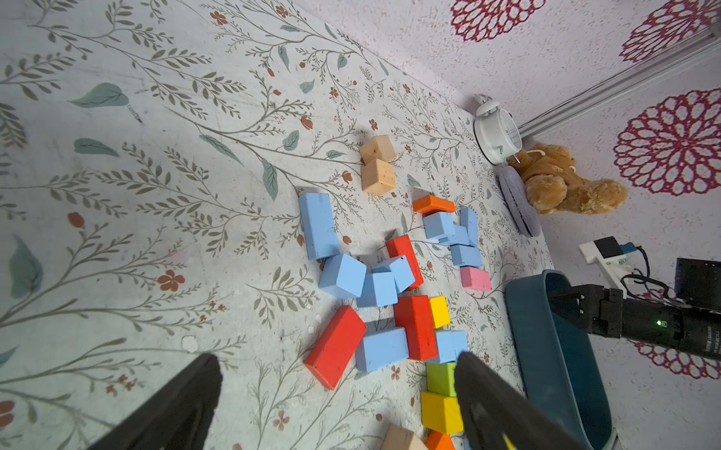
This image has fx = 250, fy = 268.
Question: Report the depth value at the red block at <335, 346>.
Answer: 21.9 cm.

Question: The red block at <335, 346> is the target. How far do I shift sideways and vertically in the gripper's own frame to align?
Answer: Left 0.6 cm, down 10.1 cm.

